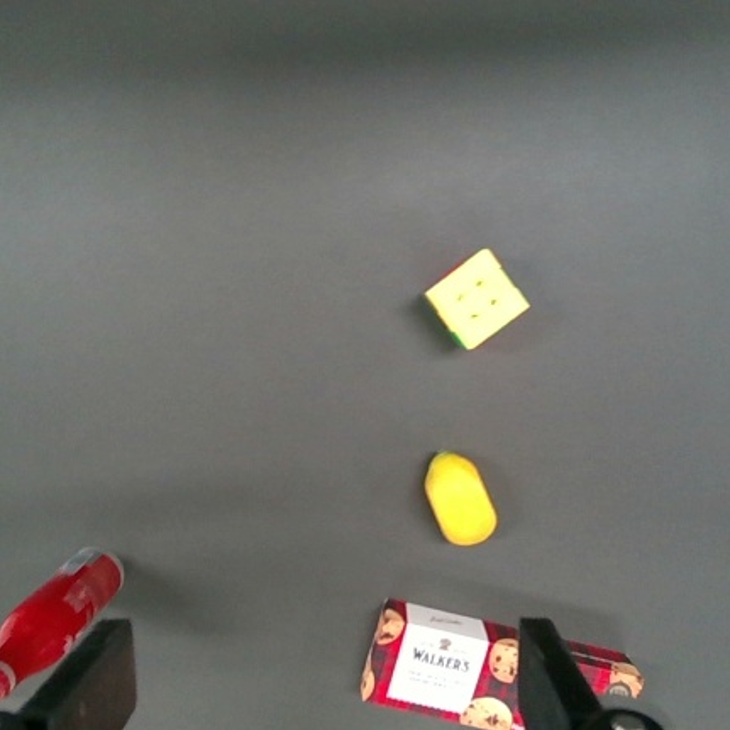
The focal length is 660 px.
- the bottle left-right offset from the gripper axis: 9 inches left
- the bottle depth along approach from fingertips: 12 inches
